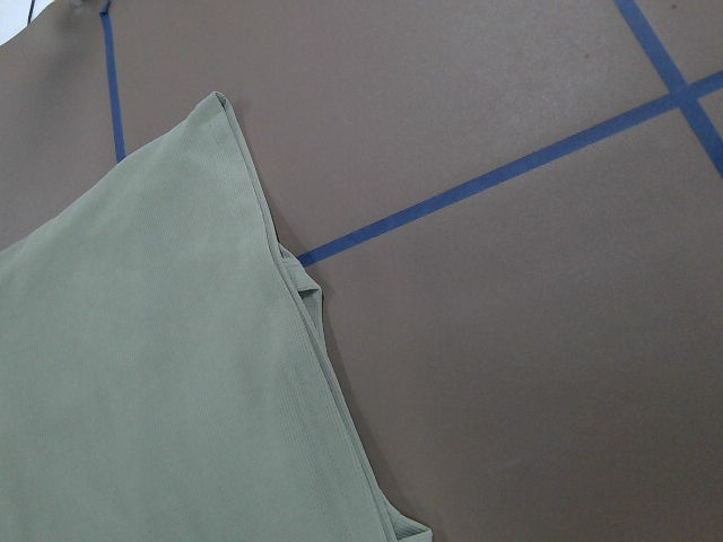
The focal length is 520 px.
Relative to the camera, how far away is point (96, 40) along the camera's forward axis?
52.0 centimetres

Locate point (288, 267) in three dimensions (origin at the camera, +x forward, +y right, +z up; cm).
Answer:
(35.8, -5.1, 0.2)

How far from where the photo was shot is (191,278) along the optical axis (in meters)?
0.39

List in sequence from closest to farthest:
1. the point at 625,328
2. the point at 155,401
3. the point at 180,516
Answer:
the point at 625,328 < the point at 180,516 < the point at 155,401

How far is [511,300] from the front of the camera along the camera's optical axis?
30.1cm

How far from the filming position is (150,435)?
36.2cm

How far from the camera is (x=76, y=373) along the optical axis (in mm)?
407

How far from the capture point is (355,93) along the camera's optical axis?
38.3 centimetres

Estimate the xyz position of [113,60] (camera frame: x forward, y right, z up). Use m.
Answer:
(0.501, -0.240, 0.201)

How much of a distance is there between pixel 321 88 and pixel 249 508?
0.974ft

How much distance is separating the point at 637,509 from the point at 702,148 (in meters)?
0.19

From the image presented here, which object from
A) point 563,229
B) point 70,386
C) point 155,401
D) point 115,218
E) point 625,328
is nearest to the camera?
point 625,328

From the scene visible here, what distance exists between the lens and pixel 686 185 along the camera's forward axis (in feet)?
0.93

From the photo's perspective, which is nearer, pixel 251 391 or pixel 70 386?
pixel 251 391

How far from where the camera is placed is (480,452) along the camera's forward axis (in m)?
0.29

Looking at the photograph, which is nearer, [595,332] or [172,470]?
[595,332]

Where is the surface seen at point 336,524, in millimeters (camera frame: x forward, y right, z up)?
(300, -15, -147)

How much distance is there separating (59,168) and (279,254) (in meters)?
0.27

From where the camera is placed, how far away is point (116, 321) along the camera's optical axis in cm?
40.8

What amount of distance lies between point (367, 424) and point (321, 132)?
0.687 ft

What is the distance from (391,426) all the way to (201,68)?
0.34m

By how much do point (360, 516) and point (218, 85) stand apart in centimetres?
34.9

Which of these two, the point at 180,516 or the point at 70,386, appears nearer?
the point at 180,516
